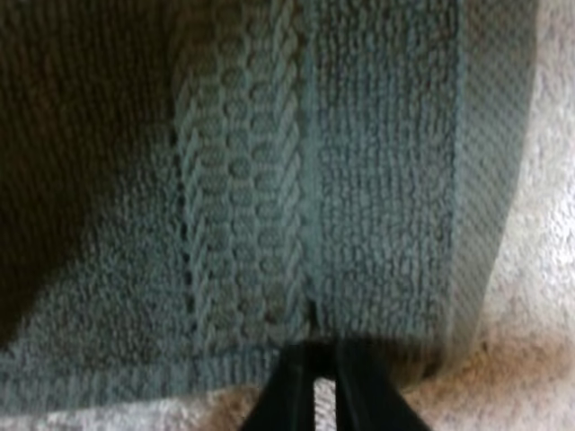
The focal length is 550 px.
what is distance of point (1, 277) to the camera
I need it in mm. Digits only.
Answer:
100
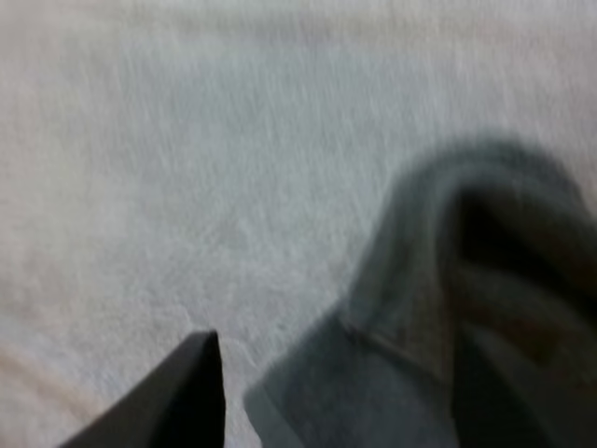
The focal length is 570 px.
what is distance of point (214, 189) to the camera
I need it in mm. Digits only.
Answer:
291
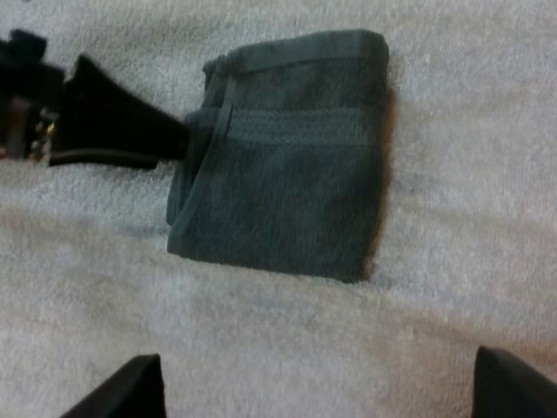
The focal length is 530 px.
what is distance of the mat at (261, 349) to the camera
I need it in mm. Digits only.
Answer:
349
